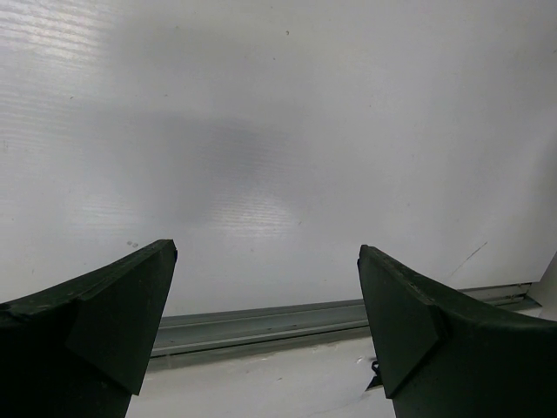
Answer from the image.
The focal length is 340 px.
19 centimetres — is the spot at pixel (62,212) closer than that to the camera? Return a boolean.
False
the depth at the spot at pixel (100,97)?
Approx. 24.6 centimetres.
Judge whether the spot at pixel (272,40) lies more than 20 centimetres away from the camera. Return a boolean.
True
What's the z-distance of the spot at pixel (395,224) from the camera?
Approx. 41.8 centimetres.
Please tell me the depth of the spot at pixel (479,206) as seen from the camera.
Approx. 47.0 centimetres.
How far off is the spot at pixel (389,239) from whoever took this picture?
Approx. 42.5 centimetres.
